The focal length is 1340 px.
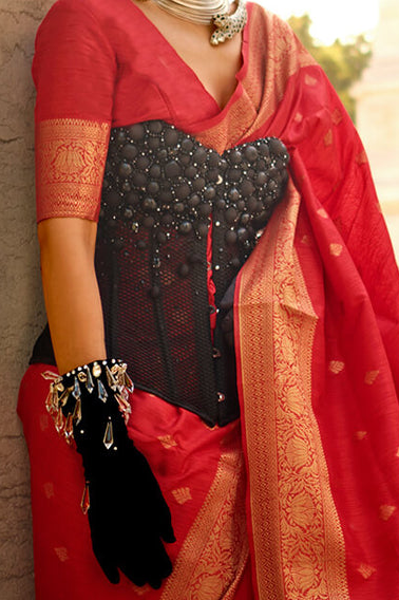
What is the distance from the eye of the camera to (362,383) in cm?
229

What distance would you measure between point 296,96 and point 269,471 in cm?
70

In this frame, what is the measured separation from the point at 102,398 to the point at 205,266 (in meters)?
0.35

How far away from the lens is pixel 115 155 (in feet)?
7.31

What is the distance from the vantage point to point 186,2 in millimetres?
2377

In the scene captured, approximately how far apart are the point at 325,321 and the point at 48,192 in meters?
0.55

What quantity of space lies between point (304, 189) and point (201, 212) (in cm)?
22

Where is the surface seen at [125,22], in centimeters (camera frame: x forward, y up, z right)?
(225, 46, -12)

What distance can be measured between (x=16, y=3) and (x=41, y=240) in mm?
461

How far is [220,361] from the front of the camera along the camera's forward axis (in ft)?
7.43

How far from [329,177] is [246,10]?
1.15 ft

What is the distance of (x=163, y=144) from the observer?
223 centimetres

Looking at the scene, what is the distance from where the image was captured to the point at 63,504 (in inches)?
86.2

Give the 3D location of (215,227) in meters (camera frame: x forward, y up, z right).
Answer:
(2.30, 0.12, 0.03)

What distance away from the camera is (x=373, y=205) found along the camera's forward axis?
8.18 ft

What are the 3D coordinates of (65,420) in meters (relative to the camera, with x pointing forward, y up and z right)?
(2.11, -0.19, -0.21)

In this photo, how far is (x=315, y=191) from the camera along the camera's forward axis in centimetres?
243

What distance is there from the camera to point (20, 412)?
2.34 m
